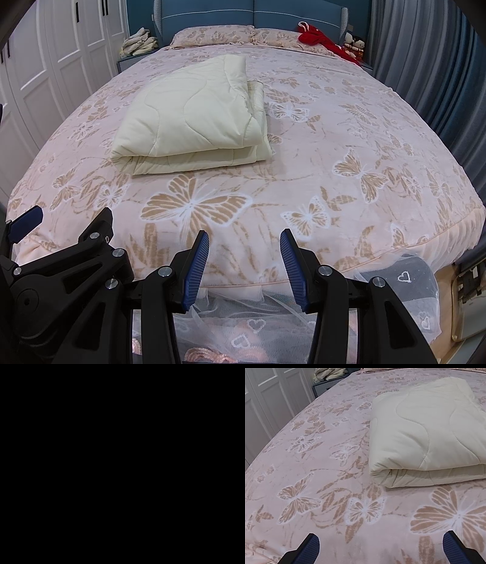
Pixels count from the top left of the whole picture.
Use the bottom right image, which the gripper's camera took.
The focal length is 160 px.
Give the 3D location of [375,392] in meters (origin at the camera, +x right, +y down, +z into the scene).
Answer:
(0.043, -0.368, 0.767)

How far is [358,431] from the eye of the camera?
0.48 m

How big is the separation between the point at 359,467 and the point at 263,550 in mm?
260

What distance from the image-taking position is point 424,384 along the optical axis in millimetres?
318

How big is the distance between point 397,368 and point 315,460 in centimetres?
130.2

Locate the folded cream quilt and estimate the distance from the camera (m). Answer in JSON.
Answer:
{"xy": [433, 436], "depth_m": 0.218}

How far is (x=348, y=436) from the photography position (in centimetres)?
47.1

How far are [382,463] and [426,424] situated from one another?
0.289ft

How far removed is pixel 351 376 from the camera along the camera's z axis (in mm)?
1424

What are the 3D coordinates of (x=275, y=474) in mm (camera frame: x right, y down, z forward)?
(-252, 17, 413)

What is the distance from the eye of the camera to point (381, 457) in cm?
23.2

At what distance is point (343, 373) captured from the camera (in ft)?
5.54

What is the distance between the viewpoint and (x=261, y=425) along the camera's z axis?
114.6cm

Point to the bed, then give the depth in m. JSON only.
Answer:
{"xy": [279, 484], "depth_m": 0.372}

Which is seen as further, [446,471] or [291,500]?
[291,500]

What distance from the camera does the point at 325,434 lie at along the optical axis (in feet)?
1.70

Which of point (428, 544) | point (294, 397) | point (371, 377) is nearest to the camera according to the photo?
point (428, 544)

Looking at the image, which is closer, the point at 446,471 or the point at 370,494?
the point at 446,471

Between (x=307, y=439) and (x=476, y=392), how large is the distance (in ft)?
2.50
